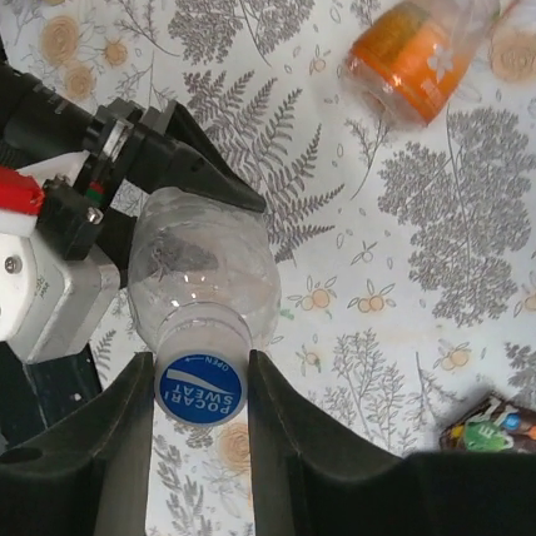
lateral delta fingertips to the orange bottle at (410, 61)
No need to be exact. 10 centimeters right
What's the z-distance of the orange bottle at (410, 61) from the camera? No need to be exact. 25 centimeters
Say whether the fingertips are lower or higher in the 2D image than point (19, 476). higher
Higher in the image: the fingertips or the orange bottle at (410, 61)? the orange bottle at (410, 61)
